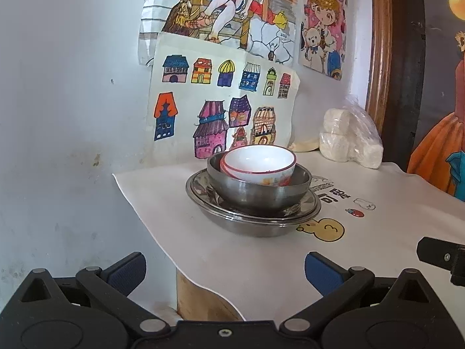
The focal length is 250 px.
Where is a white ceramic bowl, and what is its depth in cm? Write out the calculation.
Pixel: (261, 165)
Edge pixels: (221, 160), (293, 168)
Size in pixels = √((293 - 221)² + (168 - 160)²) = 72 px
Actual size ≈ 8.5 cm
Depth = focal length × actual size / size in pixels = 250 × 8.5 / 72 = 29.5 cm
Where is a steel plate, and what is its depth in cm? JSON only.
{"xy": [252, 222], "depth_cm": 22.7}
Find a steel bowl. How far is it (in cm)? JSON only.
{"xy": [256, 192], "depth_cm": 24.8}
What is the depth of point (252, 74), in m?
0.461
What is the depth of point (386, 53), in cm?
58.7
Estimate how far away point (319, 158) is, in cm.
60.7
